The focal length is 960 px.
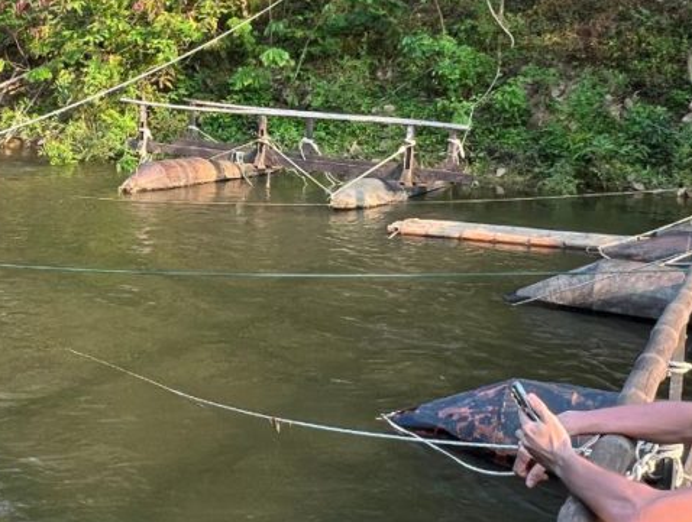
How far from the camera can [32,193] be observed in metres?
11.3

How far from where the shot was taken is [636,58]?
45.0 feet

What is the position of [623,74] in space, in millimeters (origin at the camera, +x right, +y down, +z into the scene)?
(3871, -2633, 13564)

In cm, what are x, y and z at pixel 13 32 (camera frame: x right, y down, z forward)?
(-537, -369, 1486)

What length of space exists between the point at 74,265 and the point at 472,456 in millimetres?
4442

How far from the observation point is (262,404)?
18.2ft

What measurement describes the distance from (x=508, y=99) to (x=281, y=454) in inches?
367

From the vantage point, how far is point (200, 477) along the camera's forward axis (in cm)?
471

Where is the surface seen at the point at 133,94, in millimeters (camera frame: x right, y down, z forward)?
(-3219, -2520, 14171)

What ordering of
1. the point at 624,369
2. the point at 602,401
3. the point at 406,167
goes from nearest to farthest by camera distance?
the point at 602,401, the point at 624,369, the point at 406,167

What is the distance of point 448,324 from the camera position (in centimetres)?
694

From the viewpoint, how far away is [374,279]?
7.98 m

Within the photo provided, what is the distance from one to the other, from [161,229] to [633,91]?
7.29m

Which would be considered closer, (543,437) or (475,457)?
(543,437)

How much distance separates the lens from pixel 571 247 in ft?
28.8

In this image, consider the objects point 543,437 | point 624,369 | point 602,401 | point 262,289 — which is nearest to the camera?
point 543,437

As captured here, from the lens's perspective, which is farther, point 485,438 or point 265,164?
point 265,164

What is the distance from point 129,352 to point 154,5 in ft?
29.0

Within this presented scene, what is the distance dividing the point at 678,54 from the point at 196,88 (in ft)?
23.6

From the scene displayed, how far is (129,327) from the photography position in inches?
265

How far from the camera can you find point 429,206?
11.1 m

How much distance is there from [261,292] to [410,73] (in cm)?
775

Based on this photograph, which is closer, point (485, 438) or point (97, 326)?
point (485, 438)
